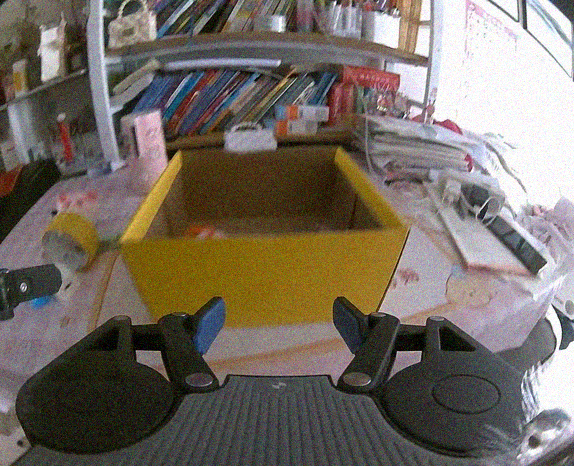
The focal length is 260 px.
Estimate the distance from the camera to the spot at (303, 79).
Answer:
26.3 inches
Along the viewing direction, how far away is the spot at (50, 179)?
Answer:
22.4 inches
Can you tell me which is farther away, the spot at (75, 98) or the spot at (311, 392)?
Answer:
The spot at (75, 98)
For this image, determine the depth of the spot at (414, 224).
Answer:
16.9 inches
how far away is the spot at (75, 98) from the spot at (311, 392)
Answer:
44.8 inches
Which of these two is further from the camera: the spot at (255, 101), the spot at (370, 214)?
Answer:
The spot at (255, 101)
